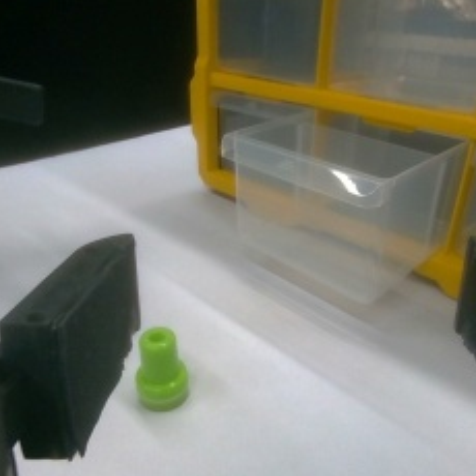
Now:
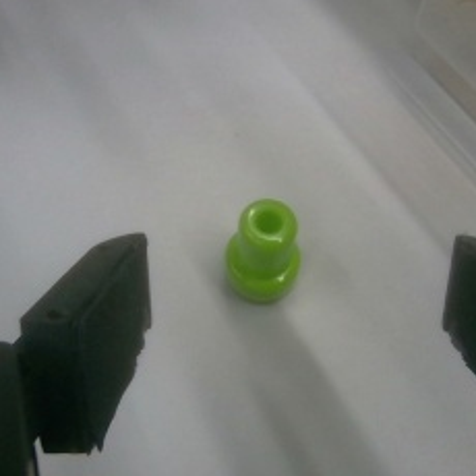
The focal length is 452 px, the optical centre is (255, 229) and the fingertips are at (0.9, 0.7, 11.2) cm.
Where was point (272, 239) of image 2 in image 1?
[159, 345]
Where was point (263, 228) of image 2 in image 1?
[153, 340]
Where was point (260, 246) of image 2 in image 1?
[153, 351]
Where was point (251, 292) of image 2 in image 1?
[155, 397]
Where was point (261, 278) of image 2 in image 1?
[160, 383]
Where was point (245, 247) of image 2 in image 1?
[144, 359]
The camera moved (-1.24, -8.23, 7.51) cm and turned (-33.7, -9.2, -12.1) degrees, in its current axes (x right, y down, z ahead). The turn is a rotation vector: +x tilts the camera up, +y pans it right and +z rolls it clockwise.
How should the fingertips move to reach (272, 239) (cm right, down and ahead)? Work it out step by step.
Match in image 1: (159, 345)
Lens distortion: small
With the camera's turn undone = (159, 345) rotated by (33.7, 9.2, 12.1) degrees = (239, 57)
Disparity in y = 57 - 239 = -182 px
Pixels from centre = 57 - 229 = -172 px
Depth = (focal length * move down - pixels from centre * move ahead) / disparity = (452 * (-8.23) - (-172) * 7.51) / (-182) = (-3719.96 - (-1291.72)) / (-182) = -2428.24 / (-182) = 13.3 cm
Right of the camera = (x - centre x) * depth / focal length = (272 - 255) * 13.3 / 452 = 0.5 cm
Down from the camera = (y - centre y) * depth / focal length = (239 - 229) * 13.3 / 452 = 0.3 cm
Offset = (right, down, depth) - fingertips = (0.5, 0.3, 13.3) - (0.9, 0.7, 11.2) = (-0.4, -0.4, 2.1) cm
Is that point where the fingertips would close? no
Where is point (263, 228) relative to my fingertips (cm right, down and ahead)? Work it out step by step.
Match in image 1: (153, 340)
Lens distortion: small
With the camera's turn undone = (153, 340) rotated by (33.7, 9.2, 12.1) degrees = (234, 50)
Disparity in y = 50 - 228 = -178 px
Pixels from centre = 50 - 229 = -179 px
Depth = (focal length * move down - pixels from centre * move ahead) / disparity = (452 * (-8.23) - (-179) * 7.51) / (-178) = (-3719.96 - (-1344.29)) / (-178) = -2375.67 / (-178) = 13.3 cm
Right of the camera = (x - centre x) * depth / focal length = (263 - 255) * 13.3 / 452 = 0.2 cm
Down from the camera = (y - centre y) * depth / focal length = (228 - 229) * 13.3 / 452 = 0.0 cm
Offset = (right, down, depth) - fingertips = (0.2, 0.0, 13.3) - (0.9, 0.7, 11.2) = (-0.7, -0.7, 2.1) cm
Is that point where the fingertips would close? no
